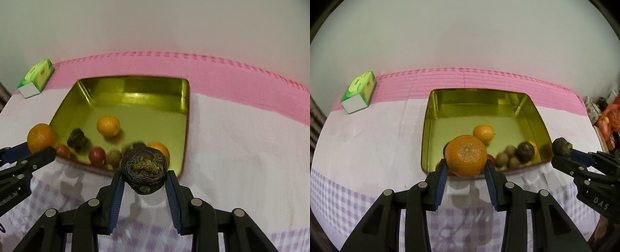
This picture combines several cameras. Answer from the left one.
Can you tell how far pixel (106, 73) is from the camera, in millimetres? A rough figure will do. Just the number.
363

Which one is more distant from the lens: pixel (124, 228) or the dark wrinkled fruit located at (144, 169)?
pixel (124, 228)

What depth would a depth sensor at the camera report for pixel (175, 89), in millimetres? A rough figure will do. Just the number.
272

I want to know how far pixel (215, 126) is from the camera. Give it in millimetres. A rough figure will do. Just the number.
246

